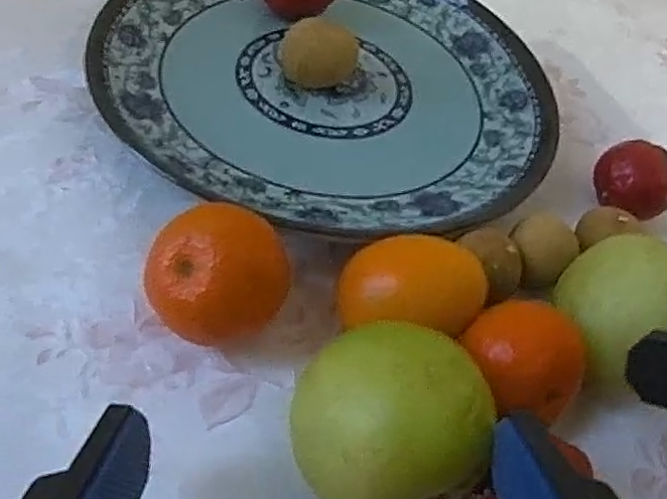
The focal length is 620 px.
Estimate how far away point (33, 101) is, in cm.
20.2
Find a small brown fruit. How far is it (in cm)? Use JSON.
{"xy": [316, 48], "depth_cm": 20.5}
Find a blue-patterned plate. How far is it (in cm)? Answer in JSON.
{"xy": [444, 130], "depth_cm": 22.0}
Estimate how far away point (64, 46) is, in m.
0.22
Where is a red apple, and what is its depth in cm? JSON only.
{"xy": [635, 175], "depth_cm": 19.9}
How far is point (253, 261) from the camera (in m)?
0.14
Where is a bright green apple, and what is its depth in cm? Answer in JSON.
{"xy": [394, 416], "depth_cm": 11.5}
